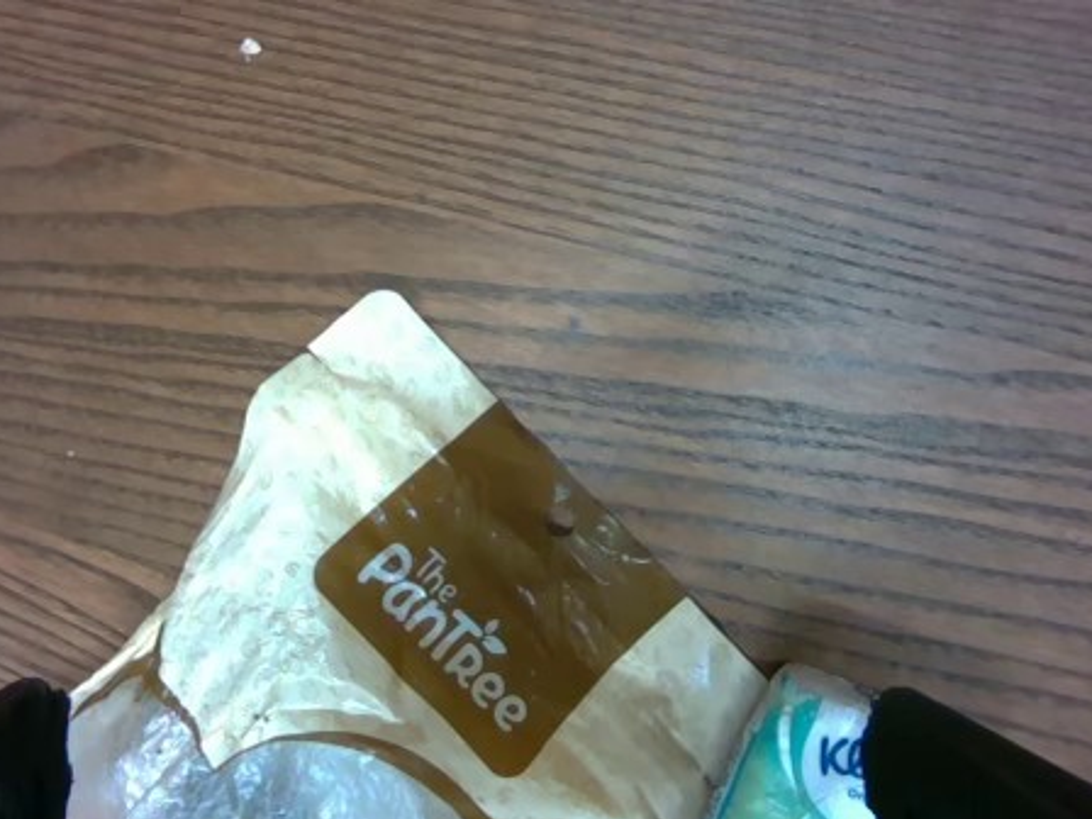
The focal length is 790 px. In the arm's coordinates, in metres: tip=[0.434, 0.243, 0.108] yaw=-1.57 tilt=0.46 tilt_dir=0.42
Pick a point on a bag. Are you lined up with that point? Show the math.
Bag: pixel (444, 610)
Spot straight below the gripper: (568, 568)
Error right in the image ≈ -0.028 m
Error up in the image ≈ -0.009 m
Image right, in the arm's axes = (cos(yaw), sin(yaw)) = (cos(-1.57), sin(-1.57)) = (0.001, -1.000)
Image up, in the arm's axes = (-sin(yaw), cos(yaw)) = (1.000, 0.001)
Move = error right · image right + error up · image up = -0.028 · (0.001, -1.000) + (-0.009) · (1.000, 0.001) = (-0.009, 0.028) m
Target = tip + move = (0.434, 0.243) + (-0.009, 0.028) = (0.425, 0.271) m
Length of the move = √((-0.009)² + 0.028²) = 0.029 m
Lined up (within 0.02 m)? 0.029 ≥ 0.02, so no
